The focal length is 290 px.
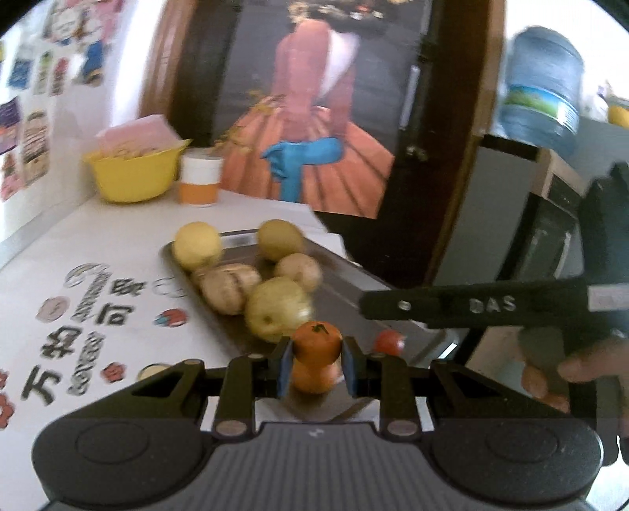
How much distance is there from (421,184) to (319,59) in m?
0.548

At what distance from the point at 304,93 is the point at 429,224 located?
0.586 meters

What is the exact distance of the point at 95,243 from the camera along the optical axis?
30.7cm

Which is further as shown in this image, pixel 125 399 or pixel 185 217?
pixel 185 217

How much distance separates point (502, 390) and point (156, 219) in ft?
1.582

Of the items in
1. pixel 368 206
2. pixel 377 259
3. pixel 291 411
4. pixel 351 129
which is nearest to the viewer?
pixel 291 411

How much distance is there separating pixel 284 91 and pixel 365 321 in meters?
0.755

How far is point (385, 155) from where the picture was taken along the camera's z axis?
0.920m

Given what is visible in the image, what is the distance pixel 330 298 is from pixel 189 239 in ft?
0.529

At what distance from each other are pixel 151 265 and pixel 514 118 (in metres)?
0.924

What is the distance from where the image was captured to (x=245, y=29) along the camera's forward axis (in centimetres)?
60.4

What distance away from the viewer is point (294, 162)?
0.858m

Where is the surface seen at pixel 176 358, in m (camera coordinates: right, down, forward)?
(-0.104, 0.063, 0.192)

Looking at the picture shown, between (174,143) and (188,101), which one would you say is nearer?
(174,143)

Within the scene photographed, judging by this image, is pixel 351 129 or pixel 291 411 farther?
pixel 351 129

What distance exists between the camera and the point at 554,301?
98mm

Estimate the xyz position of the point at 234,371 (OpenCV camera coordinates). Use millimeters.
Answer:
(-27, 32, 89)

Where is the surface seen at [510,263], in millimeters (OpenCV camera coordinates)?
(495, -24, 624)

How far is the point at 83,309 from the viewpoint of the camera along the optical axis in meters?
0.200

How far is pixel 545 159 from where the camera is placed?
499mm

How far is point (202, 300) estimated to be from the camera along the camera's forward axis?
242 millimetres

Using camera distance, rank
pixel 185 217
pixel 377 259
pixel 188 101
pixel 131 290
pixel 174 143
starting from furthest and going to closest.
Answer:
pixel 377 259
pixel 188 101
pixel 174 143
pixel 185 217
pixel 131 290

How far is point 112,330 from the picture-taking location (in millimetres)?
193
